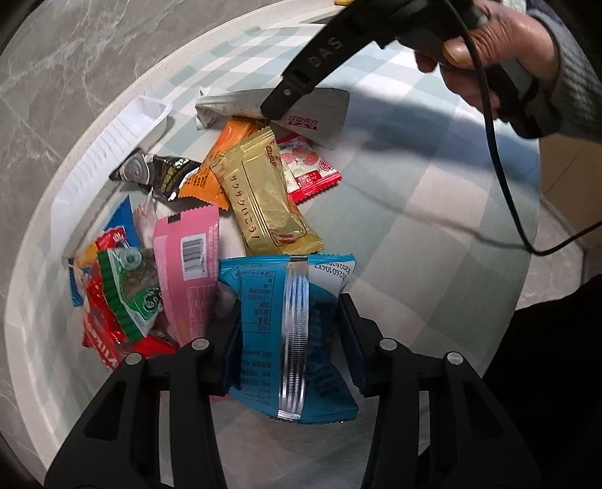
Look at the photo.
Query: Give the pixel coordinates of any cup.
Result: no cup in view
